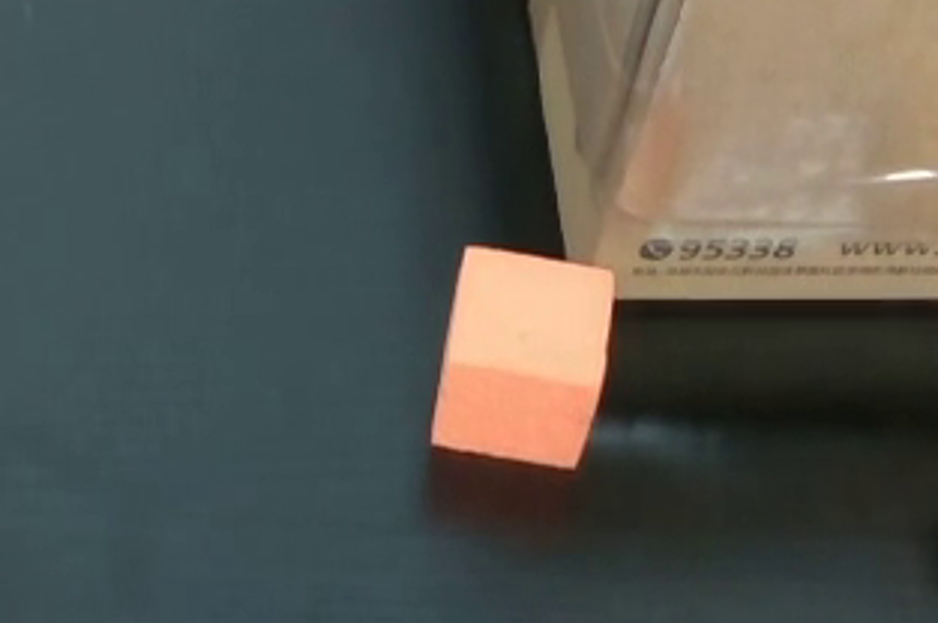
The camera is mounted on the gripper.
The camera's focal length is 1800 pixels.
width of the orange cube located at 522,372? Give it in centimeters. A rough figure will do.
Roughly 4 centimeters.

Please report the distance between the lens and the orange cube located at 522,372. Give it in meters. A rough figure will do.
Roughly 0.42 meters.

